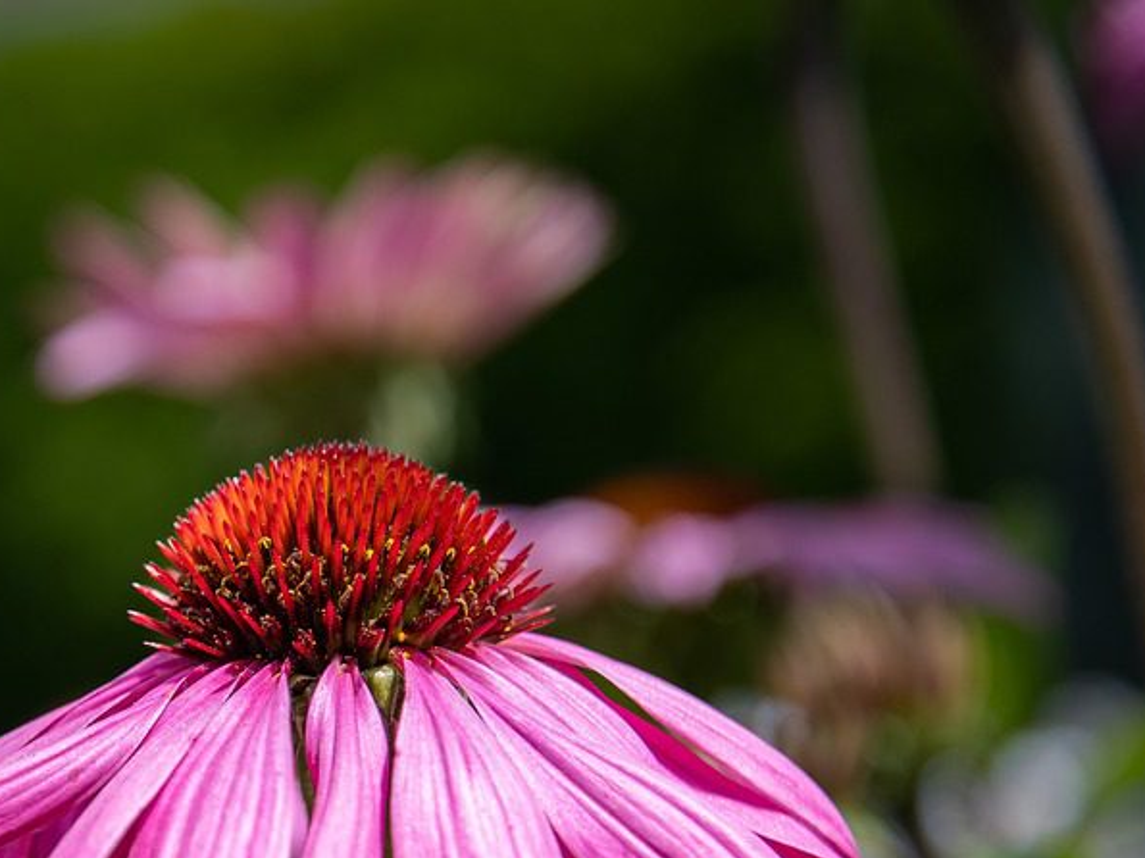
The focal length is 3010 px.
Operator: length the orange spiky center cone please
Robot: 1.4in
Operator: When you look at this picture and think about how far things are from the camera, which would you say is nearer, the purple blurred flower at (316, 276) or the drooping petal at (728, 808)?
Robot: the drooping petal
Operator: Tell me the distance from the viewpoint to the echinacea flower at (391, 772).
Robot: 9.3in
